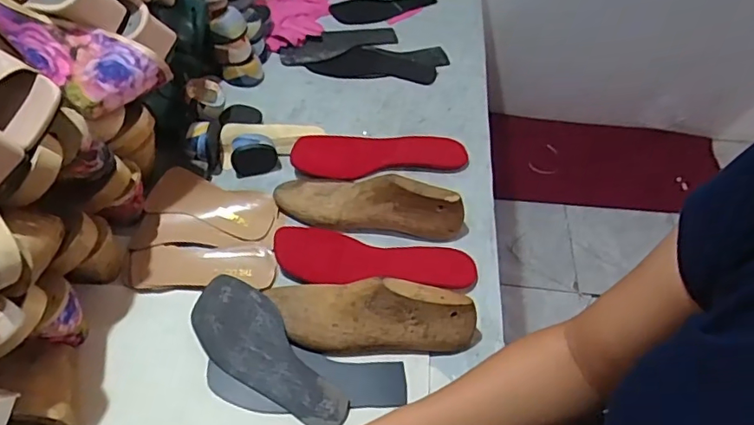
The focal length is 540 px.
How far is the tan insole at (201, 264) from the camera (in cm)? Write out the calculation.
Opposite edges: (126, 267), (277, 267)
Real size ≈ 17.9 cm
Size in pixels = 277 - 126 = 151 px
Distance from the camera = focal length × real size / size in pixels = 540 × 17.9 / 151 = 64.0 cm
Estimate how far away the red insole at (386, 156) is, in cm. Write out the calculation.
Opposite edges: (289, 157), (468, 157)
Real size ≈ 25.4 cm
Size in pixels = 468 - 289 = 179 px
Distance from the camera = focal length × real size / size in pixels = 540 × 25.4 / 179 = 76.6 cm
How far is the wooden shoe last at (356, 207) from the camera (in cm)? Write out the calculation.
Opposite edges: (272, 193), (464, 213)
Real size ≈ 24.3 cm
Size in pixels = √((464 - 272)² + (213 - 193)²) = 193 px
Distance from the camera = focal length × real size / size in pixels = 540 × 24.3 / 193 = 68.0 cm
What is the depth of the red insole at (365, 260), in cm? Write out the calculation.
Opposite edges: (274, 253), (476, 266)
Real size ≈ 24.3 cm
Size in pixels = √((476 - 274)² + (266 - 253)²) = 202 px
Distance from the camera = focal length × real size / size in pixels = 540 × 24.3 / 202 = 65.0 cm
